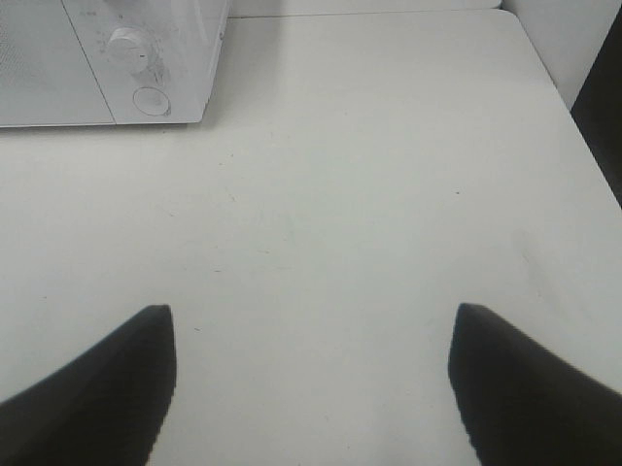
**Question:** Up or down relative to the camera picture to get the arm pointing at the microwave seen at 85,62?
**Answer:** up

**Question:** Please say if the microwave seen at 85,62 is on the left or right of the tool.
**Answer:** left

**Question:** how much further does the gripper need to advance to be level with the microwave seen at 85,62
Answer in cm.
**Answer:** 38.8

